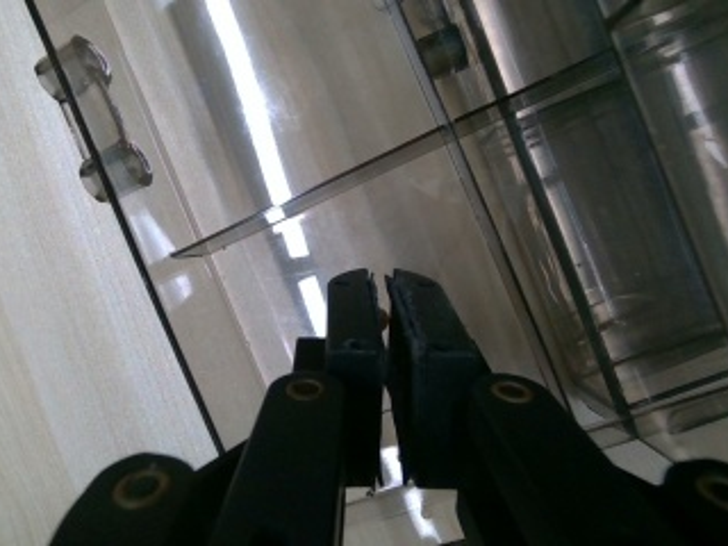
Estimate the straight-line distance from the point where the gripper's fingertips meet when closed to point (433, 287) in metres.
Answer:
0.022

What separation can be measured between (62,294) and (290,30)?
4.31 inches

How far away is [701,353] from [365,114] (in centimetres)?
12.0

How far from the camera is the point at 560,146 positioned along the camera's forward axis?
146 mm

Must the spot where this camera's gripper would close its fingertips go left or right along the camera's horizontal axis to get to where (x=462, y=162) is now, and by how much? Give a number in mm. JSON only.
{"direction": "right", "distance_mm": 28}

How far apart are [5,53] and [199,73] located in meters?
0.064

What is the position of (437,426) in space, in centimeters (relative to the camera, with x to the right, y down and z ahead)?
(1.1, 2.3, 7.6)

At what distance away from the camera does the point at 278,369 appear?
15.2 centimetres

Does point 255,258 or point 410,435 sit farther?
point 255,258

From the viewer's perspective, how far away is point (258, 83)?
0.484 ft

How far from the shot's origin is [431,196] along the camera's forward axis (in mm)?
148

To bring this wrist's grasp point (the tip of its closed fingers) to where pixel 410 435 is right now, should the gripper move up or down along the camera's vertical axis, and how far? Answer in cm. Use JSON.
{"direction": "down", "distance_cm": 1.9}

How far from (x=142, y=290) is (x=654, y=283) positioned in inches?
6.05

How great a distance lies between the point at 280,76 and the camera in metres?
0.147

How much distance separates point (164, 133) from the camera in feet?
0.489

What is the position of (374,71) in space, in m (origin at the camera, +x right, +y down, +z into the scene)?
(0.003, -0.060, 0.147)

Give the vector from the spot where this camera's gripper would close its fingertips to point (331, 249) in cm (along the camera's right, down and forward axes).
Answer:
(-1.1, -1.4, 3.7)

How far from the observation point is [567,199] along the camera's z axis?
0.483 feet

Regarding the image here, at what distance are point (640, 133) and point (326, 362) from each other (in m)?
0.122

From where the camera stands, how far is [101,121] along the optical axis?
0.332 ft

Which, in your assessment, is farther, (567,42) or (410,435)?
(567,42)

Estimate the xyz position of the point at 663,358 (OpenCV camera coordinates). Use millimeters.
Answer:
(86, 25, 149)

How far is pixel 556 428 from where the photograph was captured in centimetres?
6.2

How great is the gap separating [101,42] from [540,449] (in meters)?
0.164
